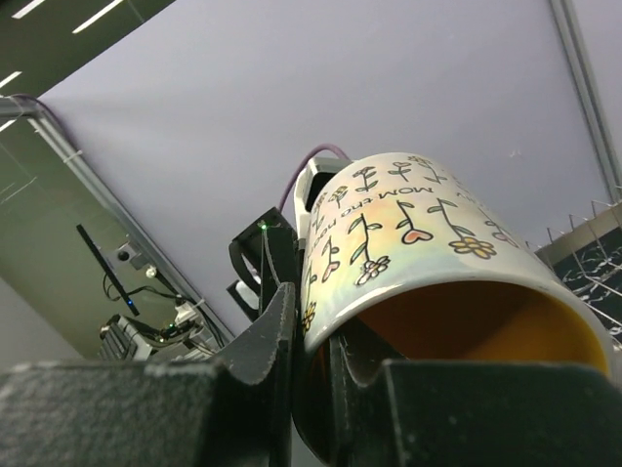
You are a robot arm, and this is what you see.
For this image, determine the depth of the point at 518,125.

866 mm.

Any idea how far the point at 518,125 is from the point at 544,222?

265 mm.

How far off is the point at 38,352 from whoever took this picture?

2248 mm.

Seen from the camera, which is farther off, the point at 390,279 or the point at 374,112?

The point at 374,112.

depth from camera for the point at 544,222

957 mm.

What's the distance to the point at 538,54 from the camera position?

815 mm.

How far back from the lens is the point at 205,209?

879 mm.

